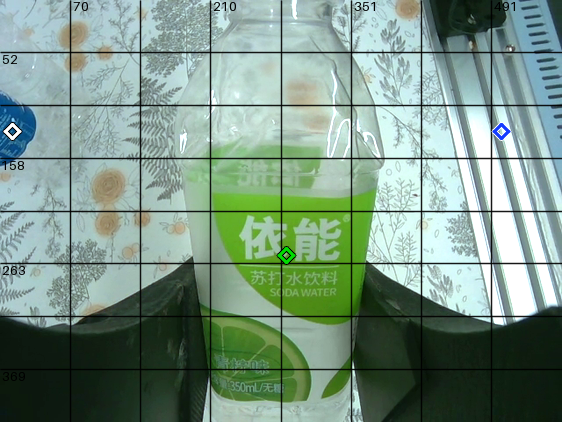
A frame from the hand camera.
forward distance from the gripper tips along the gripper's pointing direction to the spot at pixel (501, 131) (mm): 207
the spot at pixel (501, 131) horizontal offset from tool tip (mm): 224 to the right
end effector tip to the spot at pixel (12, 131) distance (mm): 292
